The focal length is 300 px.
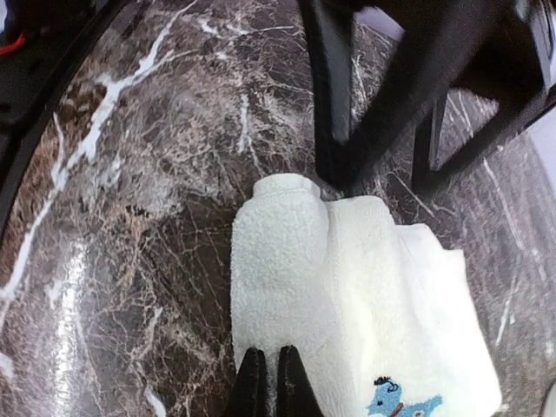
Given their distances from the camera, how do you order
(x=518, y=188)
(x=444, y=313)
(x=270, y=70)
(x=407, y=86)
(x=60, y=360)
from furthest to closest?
1. (x=518, y=188)
2. (x=270, y=70)
3. (x=444, y=313)
4. (x=60, y=360)
5. (x=407, y=86)

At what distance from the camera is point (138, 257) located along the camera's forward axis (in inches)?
4.64

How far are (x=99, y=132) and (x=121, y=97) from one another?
27 mm

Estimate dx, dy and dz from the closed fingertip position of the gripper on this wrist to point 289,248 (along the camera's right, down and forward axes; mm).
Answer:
(7, -38, 11)

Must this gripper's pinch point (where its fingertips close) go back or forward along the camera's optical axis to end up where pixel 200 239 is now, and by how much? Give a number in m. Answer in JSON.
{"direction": "forward", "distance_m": 0.038}

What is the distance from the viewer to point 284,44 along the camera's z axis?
221 mm

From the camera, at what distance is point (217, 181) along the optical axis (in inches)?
5.79

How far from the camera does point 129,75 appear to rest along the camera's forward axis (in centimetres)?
15.5

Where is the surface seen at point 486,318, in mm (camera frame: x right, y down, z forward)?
(169, 85, 178)

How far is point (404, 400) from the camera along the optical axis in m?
0.10

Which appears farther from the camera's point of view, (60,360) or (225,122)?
(225,122)

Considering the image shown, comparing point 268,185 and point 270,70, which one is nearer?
point 268,185

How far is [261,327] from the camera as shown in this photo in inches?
3.69

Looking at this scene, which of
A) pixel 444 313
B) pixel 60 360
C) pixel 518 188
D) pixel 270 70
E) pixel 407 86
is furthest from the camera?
pixel 518 188

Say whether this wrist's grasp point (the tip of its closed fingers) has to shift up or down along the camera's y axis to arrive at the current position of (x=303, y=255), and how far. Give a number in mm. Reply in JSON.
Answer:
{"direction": "up", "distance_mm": 35}

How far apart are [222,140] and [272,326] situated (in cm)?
10.4

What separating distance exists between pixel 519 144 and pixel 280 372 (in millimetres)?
537

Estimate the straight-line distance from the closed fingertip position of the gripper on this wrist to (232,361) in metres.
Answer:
0.03

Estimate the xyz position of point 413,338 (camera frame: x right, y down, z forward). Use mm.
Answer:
(65, 59, 116)

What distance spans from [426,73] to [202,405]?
134 mm

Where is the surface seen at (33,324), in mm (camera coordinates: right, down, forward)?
(-97, 47, 89)

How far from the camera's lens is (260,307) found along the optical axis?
0.10m

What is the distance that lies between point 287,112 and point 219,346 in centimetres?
14.3

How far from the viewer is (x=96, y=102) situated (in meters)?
0.14

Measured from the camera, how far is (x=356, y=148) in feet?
0.26

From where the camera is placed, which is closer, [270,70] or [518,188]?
[270,70]

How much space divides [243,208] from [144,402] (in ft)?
0.29
